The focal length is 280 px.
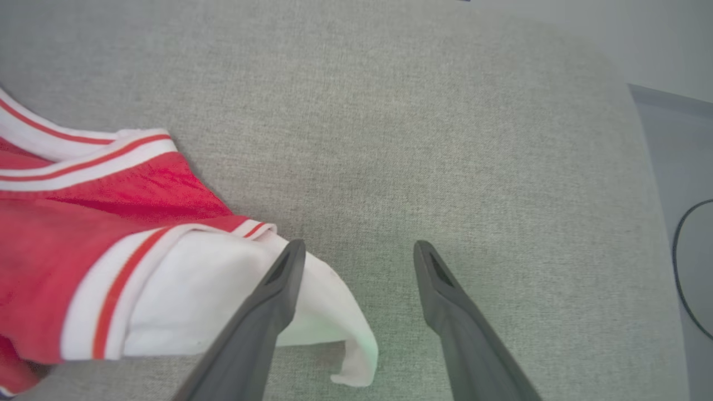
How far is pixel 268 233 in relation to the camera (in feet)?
0.427

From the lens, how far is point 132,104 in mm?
169

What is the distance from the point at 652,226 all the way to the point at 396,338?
0.692 feet

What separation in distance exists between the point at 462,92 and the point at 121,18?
0.258 metres

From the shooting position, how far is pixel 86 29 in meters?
0.188

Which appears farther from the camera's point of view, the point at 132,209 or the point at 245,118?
the point at 245,118

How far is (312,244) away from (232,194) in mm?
55

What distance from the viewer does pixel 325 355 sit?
0.471 ft

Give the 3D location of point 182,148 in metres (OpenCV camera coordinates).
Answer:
(-0.103, -0.030, 0.164)

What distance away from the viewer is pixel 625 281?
17.9 cm

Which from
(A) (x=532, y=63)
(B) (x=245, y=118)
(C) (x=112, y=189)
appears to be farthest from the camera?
(A) (x=532, y=63)

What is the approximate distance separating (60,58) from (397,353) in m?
0.287

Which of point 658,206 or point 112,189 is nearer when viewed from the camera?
point 112,189

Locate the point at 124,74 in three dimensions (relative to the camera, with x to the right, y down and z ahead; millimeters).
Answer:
(-151, -82, 176)

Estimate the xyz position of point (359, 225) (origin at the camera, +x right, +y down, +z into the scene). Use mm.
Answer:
(3, 15, 164)

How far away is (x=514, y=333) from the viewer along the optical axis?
15.8 centimetres

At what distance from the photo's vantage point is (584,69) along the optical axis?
241 mm

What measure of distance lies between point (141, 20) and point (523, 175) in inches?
11.65

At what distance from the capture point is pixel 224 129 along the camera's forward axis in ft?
0.560

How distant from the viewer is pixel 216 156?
16.5 cm

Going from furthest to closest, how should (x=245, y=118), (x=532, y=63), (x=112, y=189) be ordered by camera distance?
(x=532, y=63) > (x=245, y=118) > (x=112, y=189)

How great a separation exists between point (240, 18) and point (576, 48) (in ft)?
0.979
